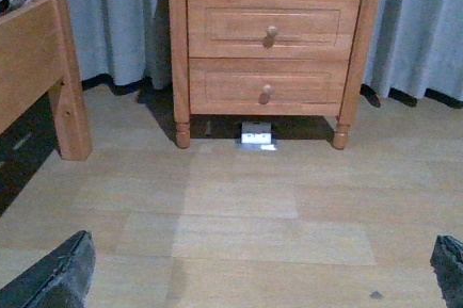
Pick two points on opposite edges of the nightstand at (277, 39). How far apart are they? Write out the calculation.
Real size ~ 43.7 cm
Edges: (171, 38), (370, 40)
Size in pixels = sqrt((370 - 171)**2 + (40 - 38)**2) = 199 px
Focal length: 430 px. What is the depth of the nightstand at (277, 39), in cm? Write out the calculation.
Depth = focal length * real size / size in pixels = 430 * 43.7 / 199 = 94.4 cm
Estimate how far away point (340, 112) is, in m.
1.03
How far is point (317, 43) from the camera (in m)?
0.95
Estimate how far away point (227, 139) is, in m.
1.18
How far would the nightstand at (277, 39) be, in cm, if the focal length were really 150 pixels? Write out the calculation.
Depth = focal length * real size / size in pixels = 150 * 43.7 / 199 = 32.9 cm
